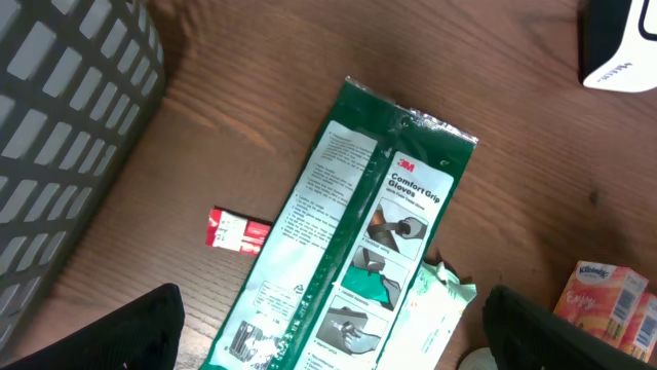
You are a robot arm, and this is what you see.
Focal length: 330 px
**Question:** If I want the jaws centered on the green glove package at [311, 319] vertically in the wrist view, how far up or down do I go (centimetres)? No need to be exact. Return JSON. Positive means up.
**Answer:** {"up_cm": -15}

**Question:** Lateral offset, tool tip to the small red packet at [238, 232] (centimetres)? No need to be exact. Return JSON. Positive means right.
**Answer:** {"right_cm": -8}

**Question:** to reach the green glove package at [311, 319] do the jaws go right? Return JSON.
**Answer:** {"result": false}

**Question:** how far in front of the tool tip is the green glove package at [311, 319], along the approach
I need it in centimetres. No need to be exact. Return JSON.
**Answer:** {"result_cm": 13}

